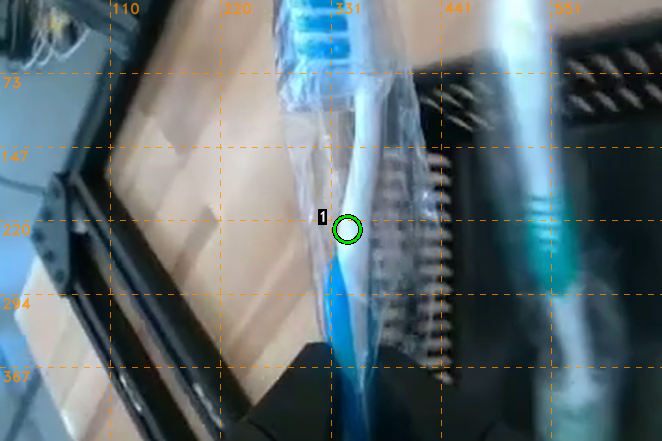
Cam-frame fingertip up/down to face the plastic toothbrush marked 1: up
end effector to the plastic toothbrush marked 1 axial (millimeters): 10
